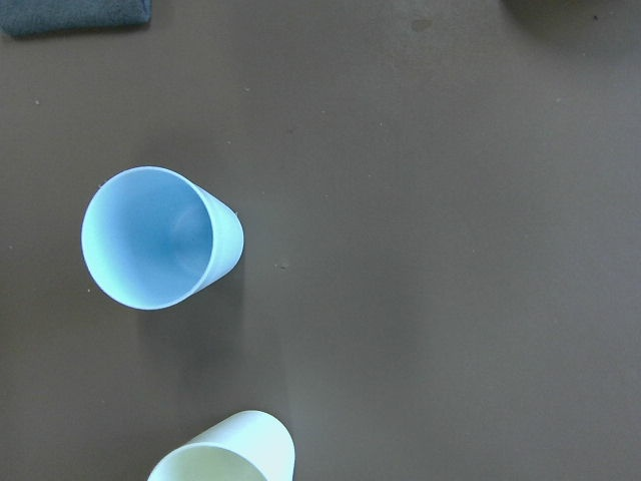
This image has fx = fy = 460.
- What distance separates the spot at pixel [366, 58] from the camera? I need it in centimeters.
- approximately 31.8 cm
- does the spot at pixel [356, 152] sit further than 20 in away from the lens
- nope
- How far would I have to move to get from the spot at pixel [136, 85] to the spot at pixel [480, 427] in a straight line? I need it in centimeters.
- approximately 33.8 cm
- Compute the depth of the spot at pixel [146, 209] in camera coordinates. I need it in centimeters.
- approximately 29.4 cm
